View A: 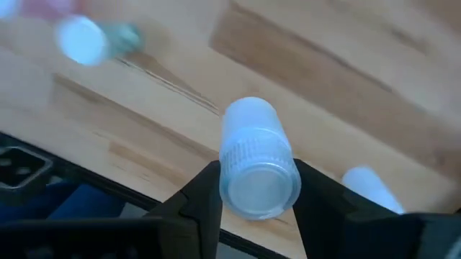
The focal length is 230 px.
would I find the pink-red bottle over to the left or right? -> Left
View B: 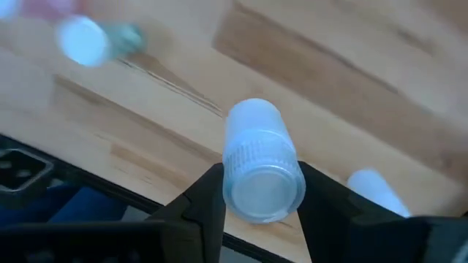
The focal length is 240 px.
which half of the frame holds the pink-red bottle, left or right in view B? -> Left
